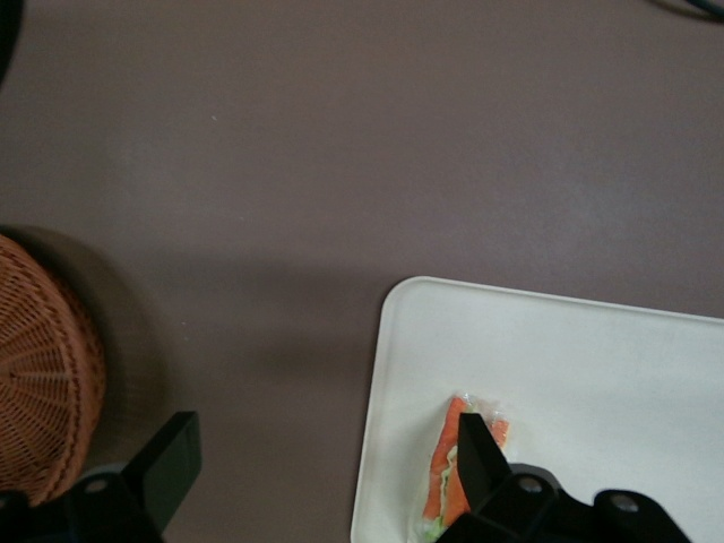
Q: Quick one: depth of the basket at (43, 376)? A rough figure will do. Tell me briefly.
A: Estimated at 400 mm.
Q: By how much, and which way, is the basket at (43, 376) off to the side of the gripper? A rough figure will do. Tell me briefly.
A: About 281 mm left.
